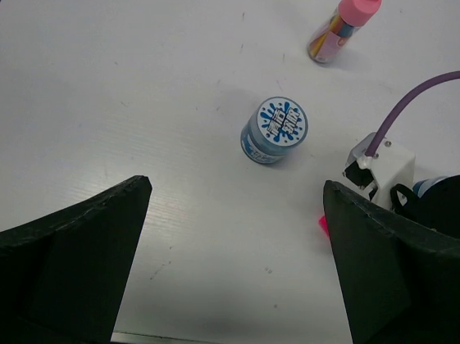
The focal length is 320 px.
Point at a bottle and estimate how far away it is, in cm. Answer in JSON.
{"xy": [361, 2], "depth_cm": 37.3}
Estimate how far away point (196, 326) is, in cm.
34.6
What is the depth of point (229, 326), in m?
0.354
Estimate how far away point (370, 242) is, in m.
0.092
